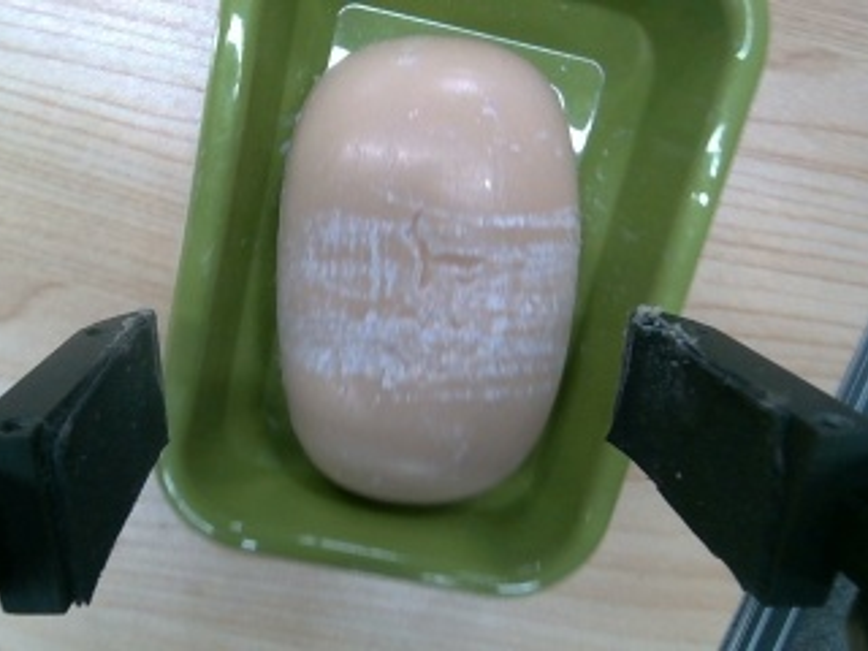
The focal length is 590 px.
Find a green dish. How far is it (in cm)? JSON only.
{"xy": [652, 61], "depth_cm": 12.7}
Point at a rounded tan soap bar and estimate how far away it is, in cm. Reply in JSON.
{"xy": [427, 231], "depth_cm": 8.3}
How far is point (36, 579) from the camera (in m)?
0.065
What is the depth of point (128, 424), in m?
0.081
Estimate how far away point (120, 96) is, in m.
0.129
